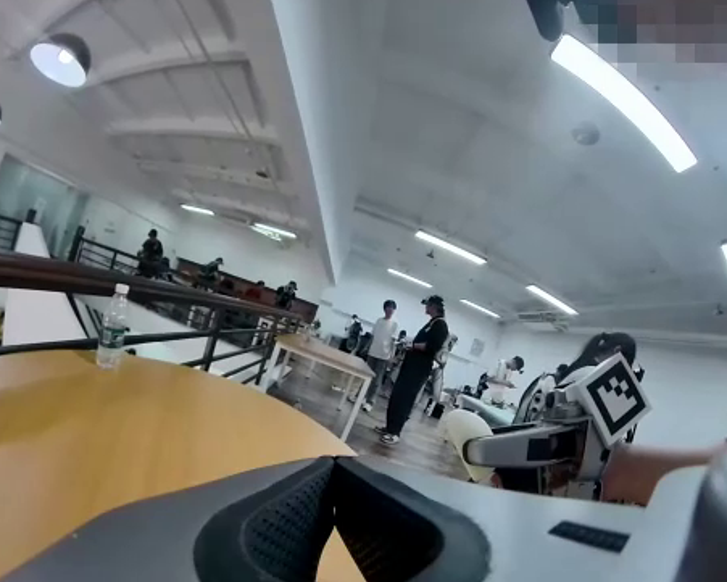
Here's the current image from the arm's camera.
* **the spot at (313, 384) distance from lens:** 3613 millimetres.
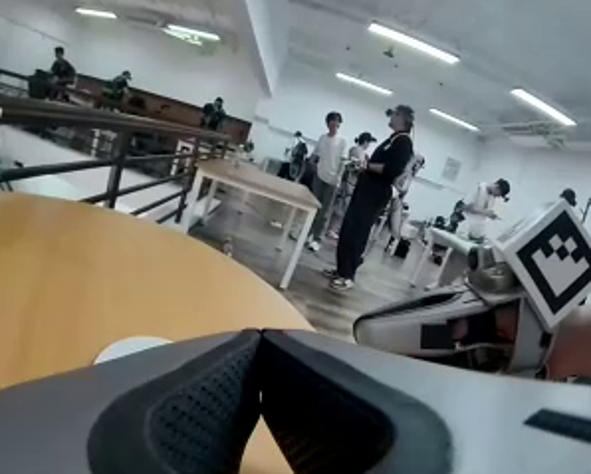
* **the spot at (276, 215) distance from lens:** 4433 millimetres.
